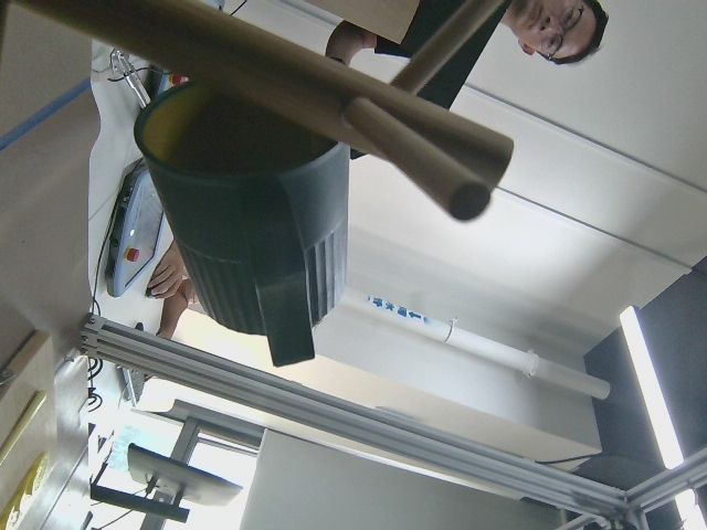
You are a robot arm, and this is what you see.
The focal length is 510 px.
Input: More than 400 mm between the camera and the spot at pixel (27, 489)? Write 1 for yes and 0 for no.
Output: 1
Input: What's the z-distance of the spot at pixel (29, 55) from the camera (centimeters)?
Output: 38.6
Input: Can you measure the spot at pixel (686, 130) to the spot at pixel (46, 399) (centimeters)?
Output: 265.2
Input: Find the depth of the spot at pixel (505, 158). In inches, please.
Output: 7.0
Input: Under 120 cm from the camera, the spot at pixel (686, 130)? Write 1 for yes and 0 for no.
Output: 0
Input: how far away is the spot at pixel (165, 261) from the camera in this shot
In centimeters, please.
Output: 154.2
